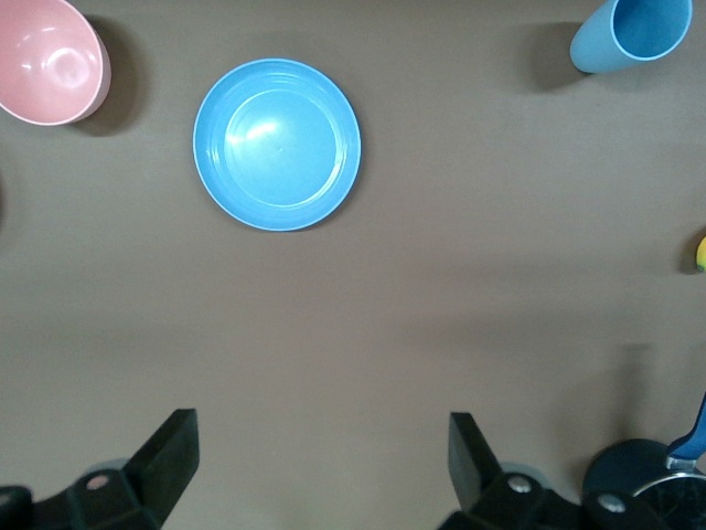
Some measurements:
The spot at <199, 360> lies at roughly 582 mm from the camera.
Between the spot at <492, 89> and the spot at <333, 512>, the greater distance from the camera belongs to the spot at <333, 512>.
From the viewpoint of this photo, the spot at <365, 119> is 521 mm away.
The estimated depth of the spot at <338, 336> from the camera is 577 mm.
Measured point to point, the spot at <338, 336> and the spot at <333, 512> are 281 mm apart.
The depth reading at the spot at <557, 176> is 536 mm.
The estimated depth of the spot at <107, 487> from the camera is 104 mm.
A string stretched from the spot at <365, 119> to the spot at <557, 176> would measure 252 mm.
